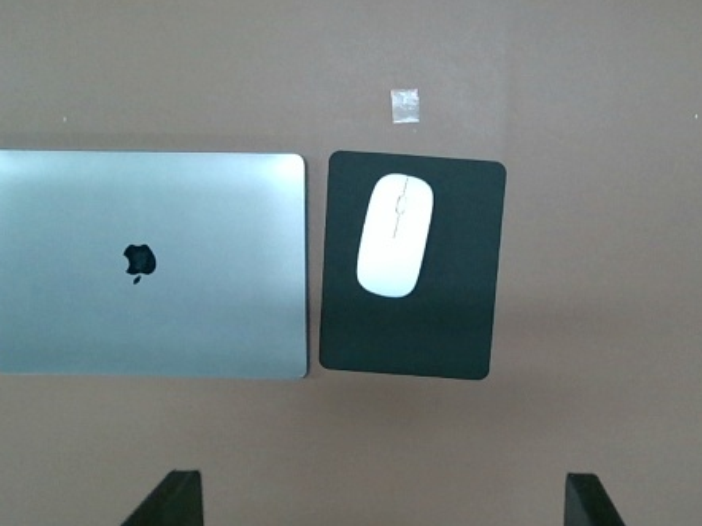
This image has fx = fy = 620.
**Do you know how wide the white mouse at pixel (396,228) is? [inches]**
2.3 in

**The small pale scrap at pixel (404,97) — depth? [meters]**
0.557 m

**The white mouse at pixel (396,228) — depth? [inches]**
22.5 in

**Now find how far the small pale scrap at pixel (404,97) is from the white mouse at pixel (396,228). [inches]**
4.7 in

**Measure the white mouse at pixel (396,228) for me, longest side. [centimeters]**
11.3 cm

